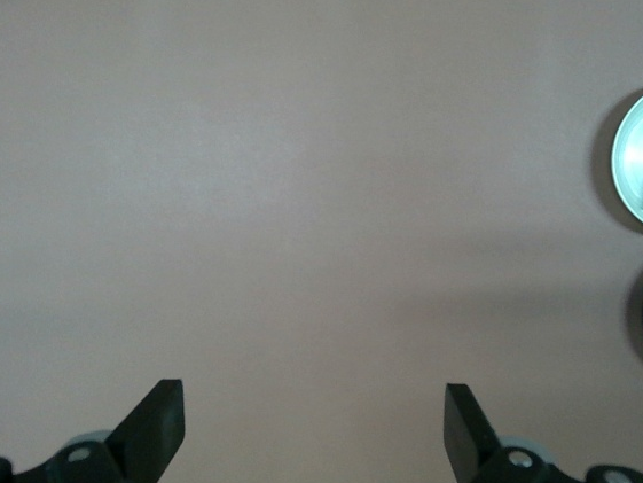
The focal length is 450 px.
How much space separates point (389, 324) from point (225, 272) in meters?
0.23

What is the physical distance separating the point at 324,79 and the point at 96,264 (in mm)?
401

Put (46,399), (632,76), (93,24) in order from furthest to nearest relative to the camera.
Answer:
(46,399), (93,24), (632,76)

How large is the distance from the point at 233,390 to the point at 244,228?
0.23 meters

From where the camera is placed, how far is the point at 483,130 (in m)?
0.57

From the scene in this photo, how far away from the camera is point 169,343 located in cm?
62.8

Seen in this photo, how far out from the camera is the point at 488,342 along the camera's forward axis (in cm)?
59.3

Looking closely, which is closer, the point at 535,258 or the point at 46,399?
the point at 535,258

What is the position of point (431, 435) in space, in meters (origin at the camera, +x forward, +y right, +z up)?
(0.610, 0.153, -0.269)

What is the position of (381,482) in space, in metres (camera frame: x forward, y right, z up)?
(0.621, 0.084, -0.338)

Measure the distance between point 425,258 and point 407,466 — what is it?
0.29 meters

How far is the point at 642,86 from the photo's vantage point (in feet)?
1.81

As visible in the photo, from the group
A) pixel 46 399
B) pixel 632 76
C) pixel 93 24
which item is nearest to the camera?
pixel 632 76

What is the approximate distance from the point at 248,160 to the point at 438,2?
32.2 centimetres

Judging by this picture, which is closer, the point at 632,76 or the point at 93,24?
the point at 632,76

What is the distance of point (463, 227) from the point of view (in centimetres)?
58.3

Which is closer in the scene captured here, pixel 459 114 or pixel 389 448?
pixel 459 114

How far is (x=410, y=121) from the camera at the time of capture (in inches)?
22.71

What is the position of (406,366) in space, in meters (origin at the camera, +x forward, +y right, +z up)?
(0.605, 0.116, -0.171)

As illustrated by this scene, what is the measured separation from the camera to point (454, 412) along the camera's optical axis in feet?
0.44

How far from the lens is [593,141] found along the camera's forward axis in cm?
56.2

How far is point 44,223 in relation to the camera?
62.8 cm

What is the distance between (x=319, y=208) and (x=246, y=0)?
28.8 centimetres
